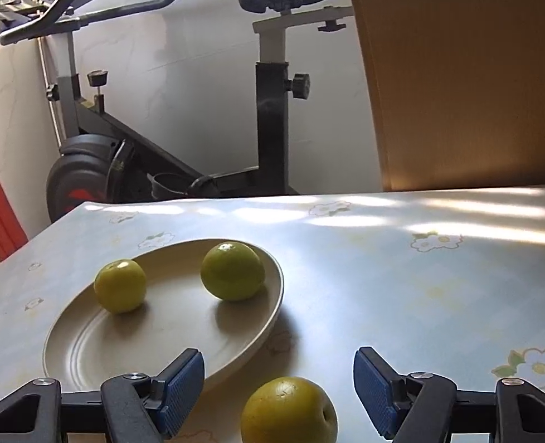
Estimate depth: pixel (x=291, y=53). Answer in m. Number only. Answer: 1.058
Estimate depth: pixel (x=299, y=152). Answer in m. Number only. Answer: 1.188
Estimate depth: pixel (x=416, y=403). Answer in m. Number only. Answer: 0.079
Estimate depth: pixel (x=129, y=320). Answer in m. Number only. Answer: 0.332
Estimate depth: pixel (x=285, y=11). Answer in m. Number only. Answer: 0.741
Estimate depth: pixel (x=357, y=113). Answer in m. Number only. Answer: 1.082
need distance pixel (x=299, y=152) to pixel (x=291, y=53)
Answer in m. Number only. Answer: 0.288
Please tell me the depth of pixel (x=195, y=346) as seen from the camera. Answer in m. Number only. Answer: 0.285
